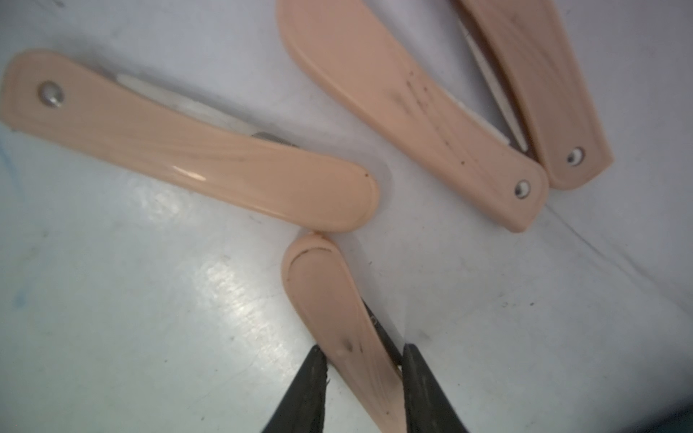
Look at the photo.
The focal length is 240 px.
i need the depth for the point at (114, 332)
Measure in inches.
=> 3.3 in.
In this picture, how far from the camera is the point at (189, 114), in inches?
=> 2.7 in.
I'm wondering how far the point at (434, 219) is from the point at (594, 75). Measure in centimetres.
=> 6.7 cm.
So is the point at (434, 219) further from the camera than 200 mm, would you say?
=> Nope.
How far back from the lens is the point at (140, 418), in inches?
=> 3.6 in.
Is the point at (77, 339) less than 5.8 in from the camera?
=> Yep.
